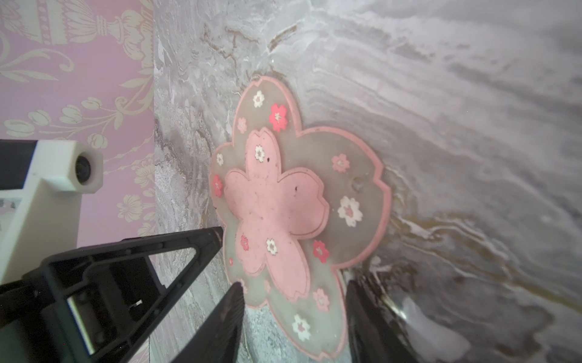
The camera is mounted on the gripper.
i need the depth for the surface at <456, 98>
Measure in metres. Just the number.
0.065

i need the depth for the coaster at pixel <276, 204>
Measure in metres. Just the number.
0.125

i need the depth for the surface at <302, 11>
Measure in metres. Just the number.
0.105

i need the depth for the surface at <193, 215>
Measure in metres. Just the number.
0.230

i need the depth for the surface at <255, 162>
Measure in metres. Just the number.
0.137

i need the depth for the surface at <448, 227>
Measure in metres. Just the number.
0.068

